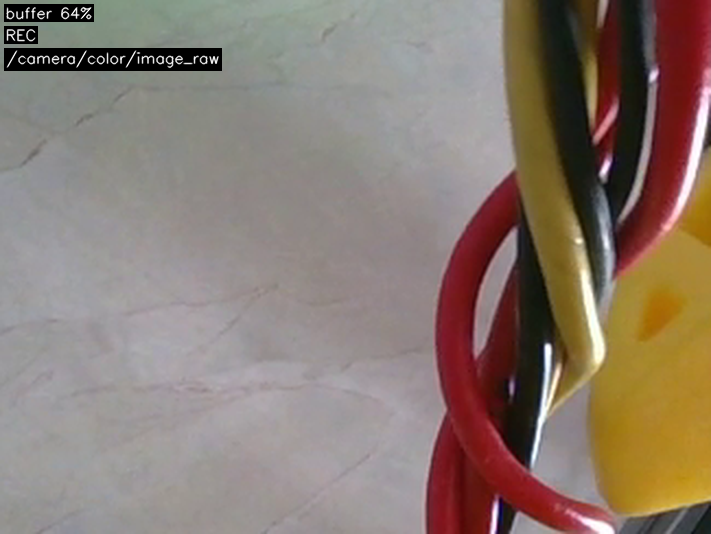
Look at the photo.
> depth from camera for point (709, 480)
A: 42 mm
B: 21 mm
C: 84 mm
C
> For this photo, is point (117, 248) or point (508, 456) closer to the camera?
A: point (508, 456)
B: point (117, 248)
A
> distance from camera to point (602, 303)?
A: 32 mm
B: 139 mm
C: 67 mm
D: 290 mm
C
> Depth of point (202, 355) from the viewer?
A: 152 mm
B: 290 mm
B
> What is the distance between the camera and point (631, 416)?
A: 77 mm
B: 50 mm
A
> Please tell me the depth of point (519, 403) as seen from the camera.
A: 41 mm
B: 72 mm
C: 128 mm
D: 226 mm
B
